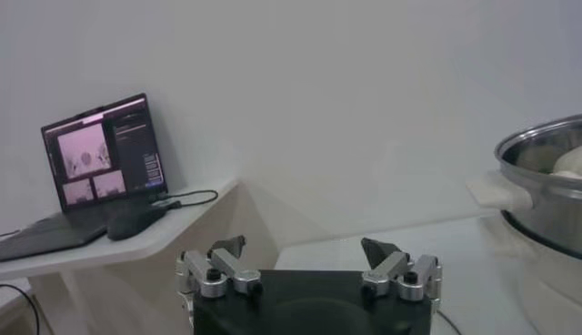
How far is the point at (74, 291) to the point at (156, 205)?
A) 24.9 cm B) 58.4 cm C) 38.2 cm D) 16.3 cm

B) 58.4 cm

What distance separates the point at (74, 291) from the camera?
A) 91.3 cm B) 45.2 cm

A) 91.3 cm

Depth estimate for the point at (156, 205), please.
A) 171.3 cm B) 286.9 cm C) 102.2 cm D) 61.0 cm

D) 61.0 cm

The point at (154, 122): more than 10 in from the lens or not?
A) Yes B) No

A) Yes

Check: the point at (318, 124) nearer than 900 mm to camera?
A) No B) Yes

B) Yes

